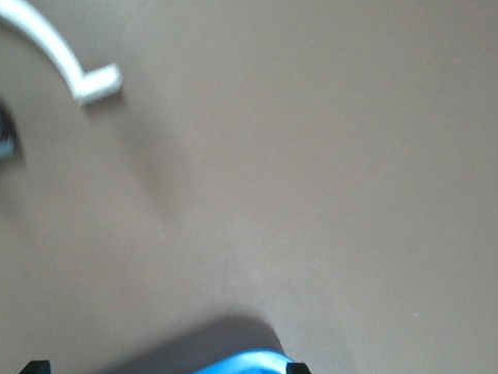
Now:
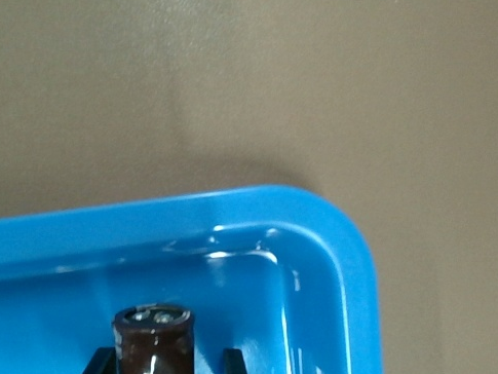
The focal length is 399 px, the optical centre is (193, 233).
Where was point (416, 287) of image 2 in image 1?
[334, 349]
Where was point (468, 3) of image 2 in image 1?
[320, 199]
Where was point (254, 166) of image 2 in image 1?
[227, 322]
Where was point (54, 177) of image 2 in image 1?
[124, 363]
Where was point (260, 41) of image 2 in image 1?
[211, 259]
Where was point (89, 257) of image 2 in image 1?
out of view
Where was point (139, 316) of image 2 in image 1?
out of view
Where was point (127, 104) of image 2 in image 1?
[150, 315]
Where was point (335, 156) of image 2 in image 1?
[270, 302]
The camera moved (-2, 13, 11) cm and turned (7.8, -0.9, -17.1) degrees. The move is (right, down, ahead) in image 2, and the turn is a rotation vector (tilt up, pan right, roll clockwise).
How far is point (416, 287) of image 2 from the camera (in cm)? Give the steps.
Same point in image 1: (334, 349)
Lens distortion: small
Without the rotation = (334, 349) rotated by (-7.8, 0.9, 17.1) degrees = (298, 451)
Disparity in y = 451 − 287 = 164 px
Pixels from centre = 451 − 233 = 218 px
Depth = (focal length × move down − pixels from centre × move ahead) / disparity = (399 × 13 − 218 × 11) / 164 = (5187 − 2398) / 164 = 2789 / 164 = 17.0 cm
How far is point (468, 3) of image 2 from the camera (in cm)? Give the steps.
Same point in image 1: (320, 199)
Lens distortion: small
Without the rotation = (320, 199) rotated by (-7.8, 0.9, 17.1) degrees = (324, 293)
Disparity in y = 293 − 3 = 290 px
Pixels from centre = 293 − 233 = 60 px
Depth = (focal length × move down − pixels from centre × move ahead) / disparity = (399 × 13 − 60 × 11) / 290 = (5187 − 660) / 290 = 4527 / 290 = 15.6 cm
